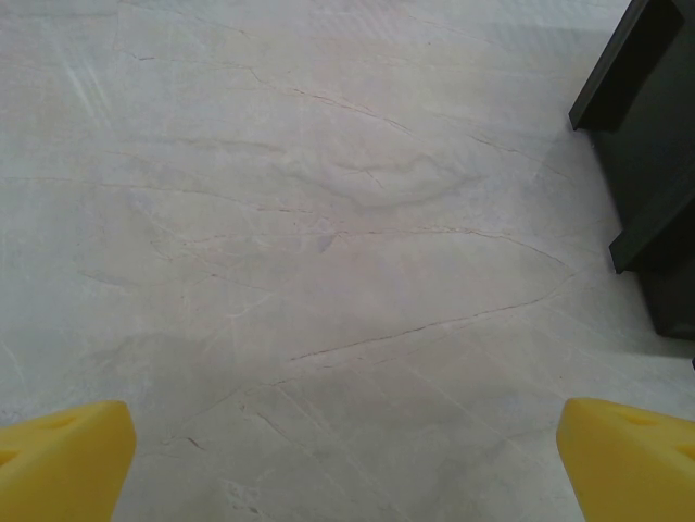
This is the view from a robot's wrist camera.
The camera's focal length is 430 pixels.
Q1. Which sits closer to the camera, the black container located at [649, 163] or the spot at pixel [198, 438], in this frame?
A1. the spot at pixel [198, 438]

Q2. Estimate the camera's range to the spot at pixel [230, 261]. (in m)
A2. 0.173 metres

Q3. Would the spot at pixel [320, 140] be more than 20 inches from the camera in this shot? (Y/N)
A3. N

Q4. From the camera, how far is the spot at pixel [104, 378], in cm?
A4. 14.4 centimetres

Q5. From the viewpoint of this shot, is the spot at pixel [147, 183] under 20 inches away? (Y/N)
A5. Y

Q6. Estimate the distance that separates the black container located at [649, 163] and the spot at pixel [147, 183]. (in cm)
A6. 21.7 centimetres

